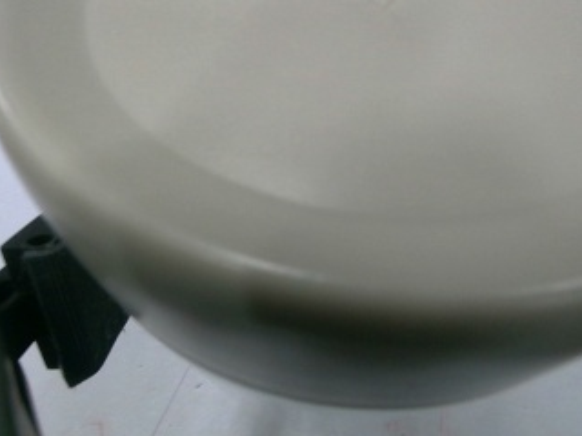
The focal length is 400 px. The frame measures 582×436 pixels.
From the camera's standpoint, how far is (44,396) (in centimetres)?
18.5

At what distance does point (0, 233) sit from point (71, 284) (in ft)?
0.65

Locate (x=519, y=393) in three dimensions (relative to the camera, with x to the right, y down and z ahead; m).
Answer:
(0.105, 0.081, 0.175)

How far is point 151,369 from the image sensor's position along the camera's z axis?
0.19m

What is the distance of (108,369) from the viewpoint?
190 mm

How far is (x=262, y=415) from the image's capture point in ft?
0.58

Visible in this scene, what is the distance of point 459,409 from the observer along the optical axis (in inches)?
6.82

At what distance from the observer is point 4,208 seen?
0.774 ft

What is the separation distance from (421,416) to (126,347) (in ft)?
0.46

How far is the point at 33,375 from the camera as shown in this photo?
0.19 meters

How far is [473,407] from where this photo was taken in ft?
0.57

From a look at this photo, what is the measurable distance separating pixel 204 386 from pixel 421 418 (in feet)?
0.33

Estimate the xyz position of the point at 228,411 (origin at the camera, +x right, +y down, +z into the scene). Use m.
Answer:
(-0.028, 0.087, 0.178)

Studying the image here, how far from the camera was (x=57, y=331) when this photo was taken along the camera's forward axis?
0.07 m

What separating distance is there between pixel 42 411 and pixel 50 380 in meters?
0.01

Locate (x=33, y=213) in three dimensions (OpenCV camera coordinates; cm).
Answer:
(-14.8, -0.3, 23.3)
